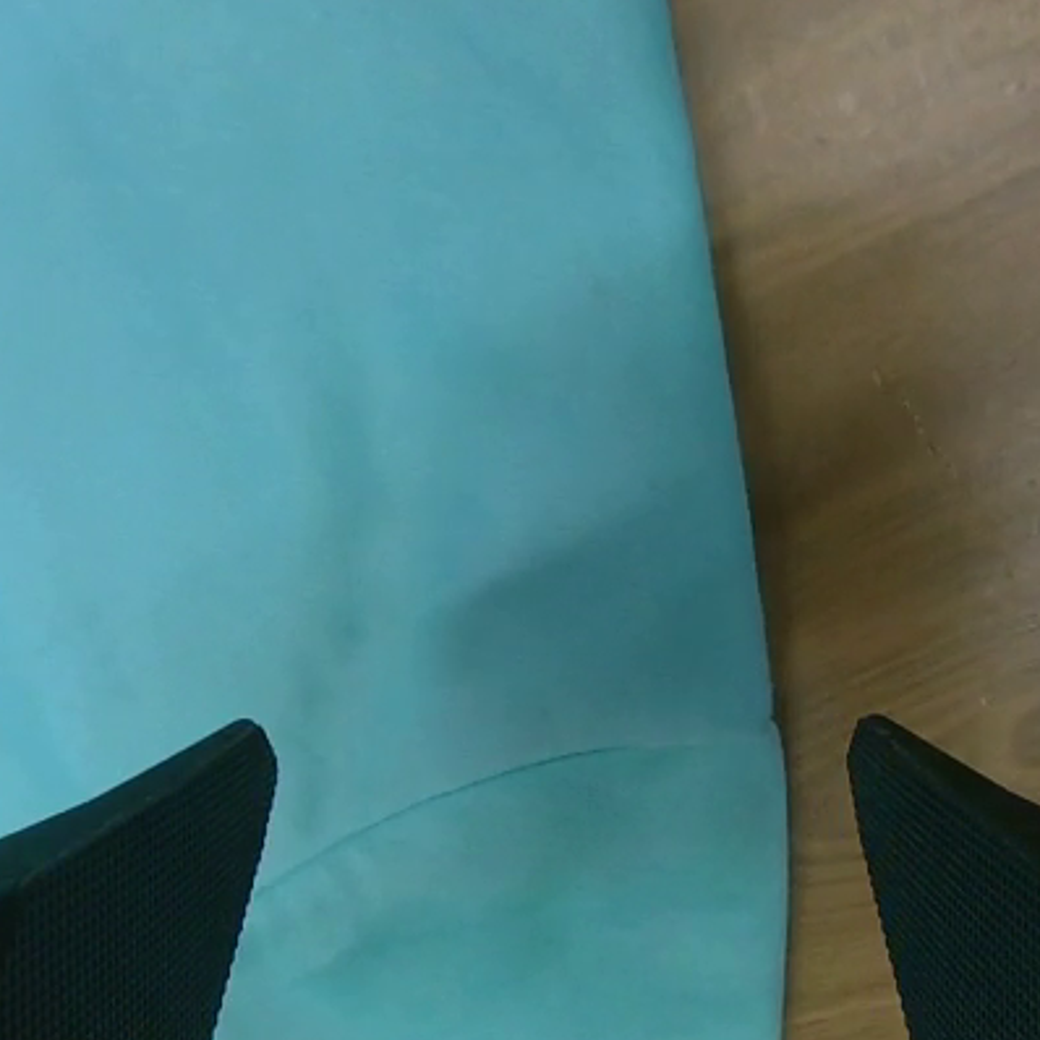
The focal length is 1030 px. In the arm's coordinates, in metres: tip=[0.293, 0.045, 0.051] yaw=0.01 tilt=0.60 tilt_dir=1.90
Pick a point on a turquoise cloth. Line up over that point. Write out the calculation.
Turquoise cloth: pixel (236, 343)
Where the gripper would land: (605, 657)
Offset right in the image ≈ -0.064 m
Offset up in the image ≈ 0.055 m
Image right, in the arm's axes = (cos(yaw), sin(yaw)) = (cos(0.01), sin(0.01)) = (1.000, 0.010)
Image up, in the arm's axes = (-sin(yaw), cos(yaw)) = (-0.010, 1.000)
Move = offset right · image right + offset up · image up = -0.064 · (1.000, 0.010) + 0.055 · (-0.010, 1.000) = (-0.065, 0.054) m
Goal = tip + move = (0.293, 0.045) + (-0.065, 0.054) = (0.228, 0.099) m
Length of the move = √((-0.065)² + 0.054²) = 0.085 m
Already lined up (within 0.02 m)? 0.085 ≥ 0.02, so no
